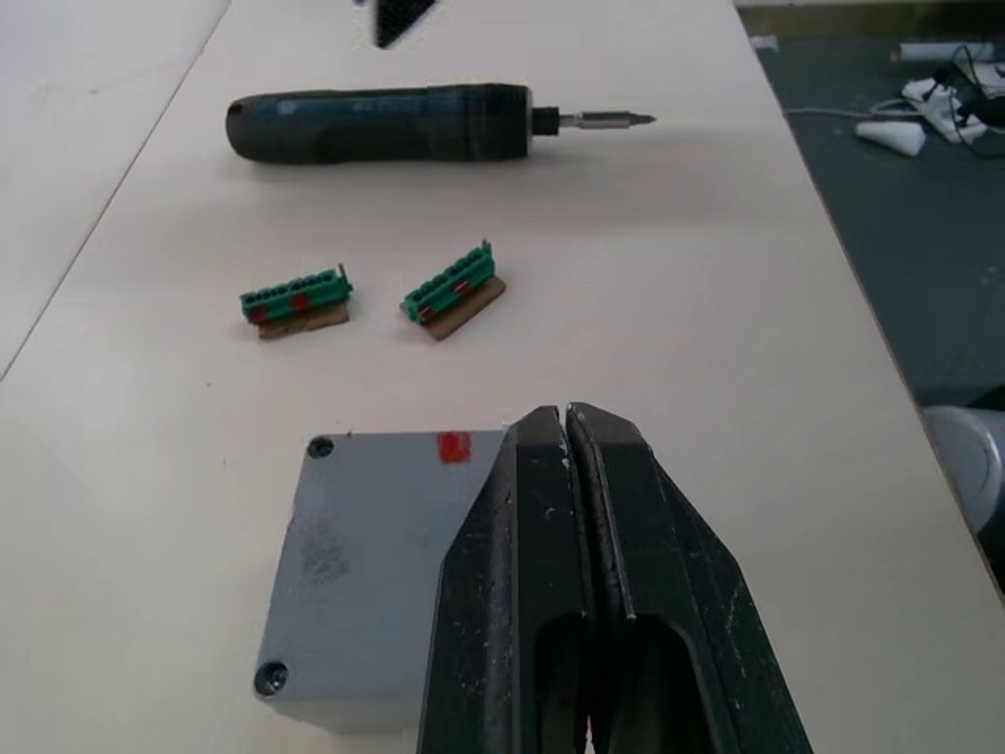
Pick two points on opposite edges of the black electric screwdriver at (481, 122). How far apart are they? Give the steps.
Real size ≈ 21.2 cm
Endpoints: (226, 133), (645, 115)
Apparent size = √((645 − 226)² + (133 − 115)²) = 419 px
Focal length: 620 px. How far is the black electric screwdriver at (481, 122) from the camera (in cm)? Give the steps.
Distance = focal length × real size ÷ apparent size = 620 × 21.2 ÷ 419 = 31.4 cm
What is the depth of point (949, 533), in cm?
18.7
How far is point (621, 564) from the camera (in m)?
0.061
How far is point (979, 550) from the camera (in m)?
0.184
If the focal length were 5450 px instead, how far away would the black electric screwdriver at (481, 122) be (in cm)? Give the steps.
Distance = focal length × real size ÷ apparent size = 5450 × 21.2 ÷ 419 = 275.8 cm
